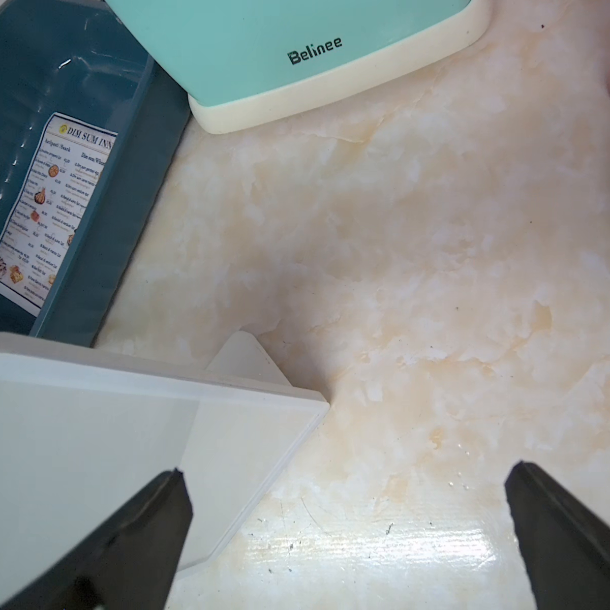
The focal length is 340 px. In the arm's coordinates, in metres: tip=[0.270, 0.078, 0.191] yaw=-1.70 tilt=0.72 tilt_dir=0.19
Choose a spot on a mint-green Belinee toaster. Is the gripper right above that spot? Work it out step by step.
Mint-green Belinee toaster: pixel (296, 48)
Spot straight below the gripper: (413, 415)
Error right in the picture ≈ -0.075 m
Error up in the picture ≈ 0.262 m
Picture right, in the arm's axes = (cos(yaw), sin(yaw)) = (cos(-1.70), sin(-1.70)) = (-0.129, -0.992)
Picture up, in the arm's axes = (-sin(yaw), cos(yaw)) = (0.992, -0.129)
Move = error right × picture right + error up × picture up = -0.075 × (-0.129, -0.992) + 0.262 × (0.992, -0.129) = (0.270, 0.041) m
Goal = tip + move = (0.270, 0.078) + (0.270, 0.041) = (0.540, 0.119) m
Length of the move = √(0.270² + 0.041²) = 0.273 m
Lined up (within 0.02 m)? 0.273 ≥ 0.02, so no
